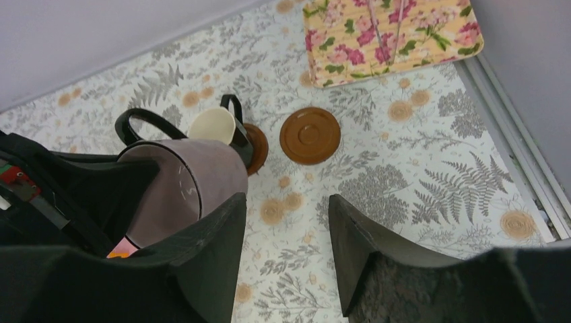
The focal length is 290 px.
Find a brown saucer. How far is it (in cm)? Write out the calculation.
Location: (310, 134)
Edge pixels: (280, 135), (340, 135)
Size in pixels = 340 - 280 = 60 px
Real size ≈ 10.8 cm
Depth = focal length · real size / size in pixels = 290 · 10.8 / 60 = 52.2 cm
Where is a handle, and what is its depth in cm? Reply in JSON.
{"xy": [143, 114], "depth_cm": 24.6}
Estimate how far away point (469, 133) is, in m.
0.457
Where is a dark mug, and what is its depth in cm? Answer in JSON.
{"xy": [217, 124], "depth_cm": 45.6}
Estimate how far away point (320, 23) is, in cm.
59.1
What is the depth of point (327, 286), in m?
0.447
